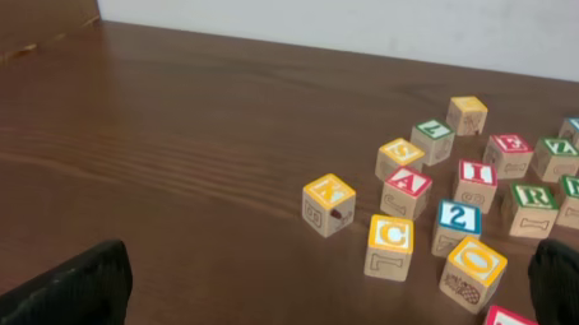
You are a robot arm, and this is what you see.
Should the operator aim the camera further left or right to frame the cube near x=390, y=249 in the middle?
Right

Which has less clearance from the photo's bottom edge, the cube near x=390, y=249 or the block near x=328, y=194?
The cube

